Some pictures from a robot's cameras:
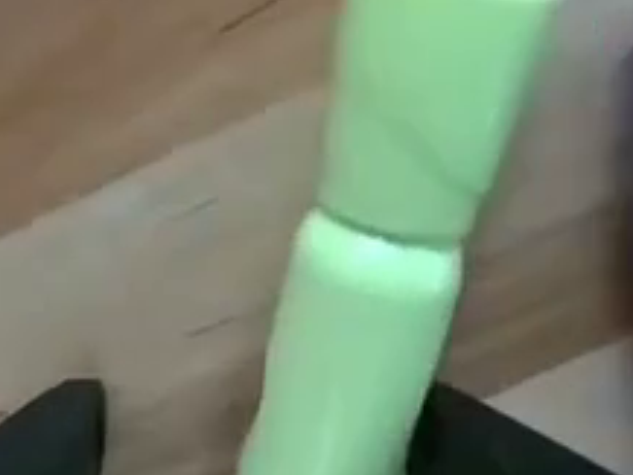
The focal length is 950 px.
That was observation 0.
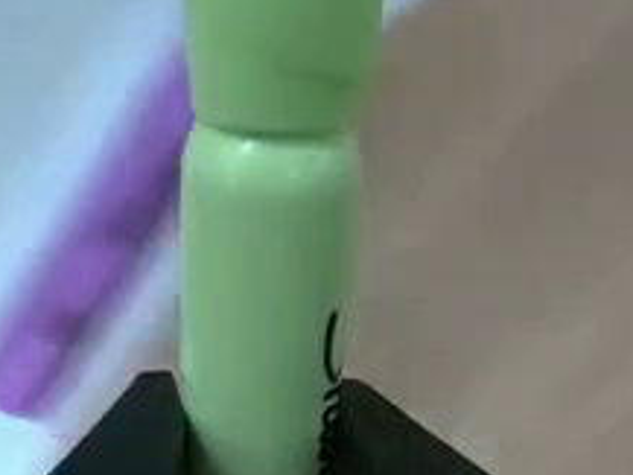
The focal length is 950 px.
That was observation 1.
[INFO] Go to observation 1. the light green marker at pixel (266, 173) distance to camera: 7.9 cm
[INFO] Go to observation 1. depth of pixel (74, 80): 19.8 cm
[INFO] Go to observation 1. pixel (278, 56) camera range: 7.6 cm
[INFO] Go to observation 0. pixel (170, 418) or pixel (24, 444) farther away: pixel (170, 418)
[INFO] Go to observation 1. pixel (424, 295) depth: 21.6 cm
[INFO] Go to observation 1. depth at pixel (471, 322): 21.8 cm
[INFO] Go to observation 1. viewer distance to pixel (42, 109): 20.0 cm
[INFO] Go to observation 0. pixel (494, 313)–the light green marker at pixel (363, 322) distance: 2.5 cm
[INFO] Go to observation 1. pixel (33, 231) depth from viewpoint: 20.6 cm
